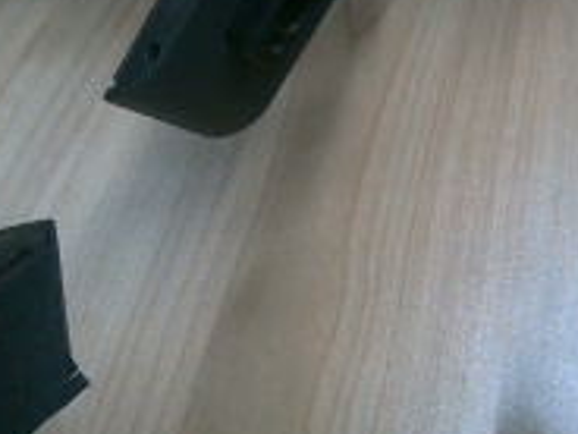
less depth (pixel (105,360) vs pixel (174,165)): pixel (105,360)
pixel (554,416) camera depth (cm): 12
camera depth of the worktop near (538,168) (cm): 15
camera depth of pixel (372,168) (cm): 15
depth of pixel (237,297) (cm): 14
